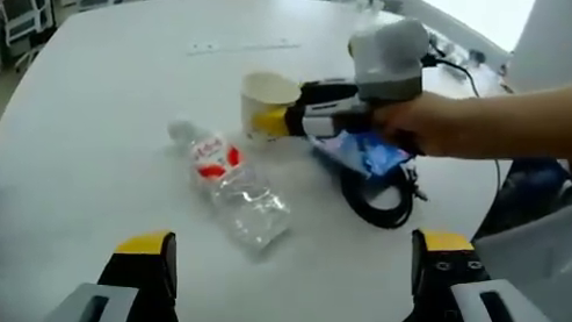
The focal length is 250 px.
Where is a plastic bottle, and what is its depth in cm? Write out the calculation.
Location: (253, 214)
Endpoints: (207, 193), (248, 162)
Apparent size = √((248 - 207)² + (193 - 162)²) = 51 px
Actual size ≈ 4.9 cm
Distance = focal length · actual size / apparent size = 250 · 4.9 / 51 = 24.0 cm
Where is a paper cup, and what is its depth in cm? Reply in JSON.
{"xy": [266, 90], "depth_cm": 29.4}
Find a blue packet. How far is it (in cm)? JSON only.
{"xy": [363, 154], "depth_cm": 28.4}
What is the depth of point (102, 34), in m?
0.51
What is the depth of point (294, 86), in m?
0.30
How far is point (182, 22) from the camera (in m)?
0.62
